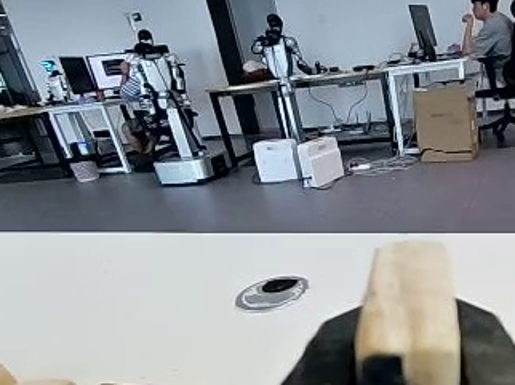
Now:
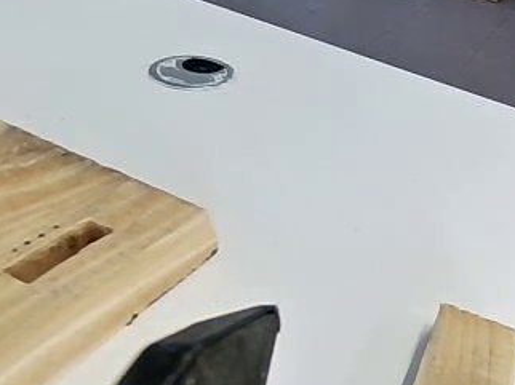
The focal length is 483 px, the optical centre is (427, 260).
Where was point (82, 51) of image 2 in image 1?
[171, 304]
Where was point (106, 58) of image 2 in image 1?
[194, 303]
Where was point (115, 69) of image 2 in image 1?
[205, 310]
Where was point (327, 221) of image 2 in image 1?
hidden
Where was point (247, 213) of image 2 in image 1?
out of view
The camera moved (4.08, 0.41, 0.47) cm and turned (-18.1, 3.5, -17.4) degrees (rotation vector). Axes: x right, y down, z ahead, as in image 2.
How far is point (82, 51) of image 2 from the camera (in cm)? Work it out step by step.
Same point in image 1: (171, 304)
Lens distortion: small
Without the rotation = (171, 304) rotated by (18.1, -3.5, 17.4) degrees = (141, 59)
Shift in x = 141 - 82 = 59 px
Pixels from centre = 141 - 427 = -286 px
Depth = (focal length · move right - pixels from centre · move ahead) / shift = (483 · 4.08 - (-286) · 0.47) / 59 = (1970.64 - (-134.42)) / 59 = 2105.06 / 59 = 35.7 cm
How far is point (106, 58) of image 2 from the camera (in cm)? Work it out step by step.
Same point in image 1: (194, 303)
Lens distortion: small
Without the rotation = (194, 303) rotated by (18.1, -3.5, 17.4) degrees = (166, 66)
Shift in x = 166 - 106 = 60 px
Pixels from centre = 166 - 427 = -261 px
Depth = (focal length · move right - pixels from centre · move ahead) / shift = (483 · 4.08 - (-261) · 0.47) / 60 = (1970.64 - (-122.67)) / 60 = 2093.31 / 60 = 34.9 cm
